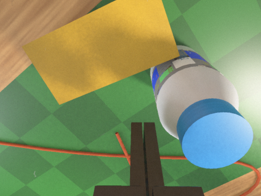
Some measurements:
Q: Measure the straight-line distance from the bottle near 200,110 to the block near 104,45.
a) 15.1 centimetres
b) 10.4 centimetres
c) 21.8 centimetres
d) 7.2 centimetres
A: d
Q: Of the block near 104,45 and the bottle near 200,110, which has the smaller depth?
a) the bottle
b) the block
A: a
Q: what depth is the spot at 90,159 at
a) 22.0 centimetres
b) 5.8 centimetres
c) 11.3 centimetres
A: a
Q: Tell me how far into the scene the spot at 163,76 sits, measured from the camera.
a) 21.3 centimetres
b) 12.8 centimetres
A: b
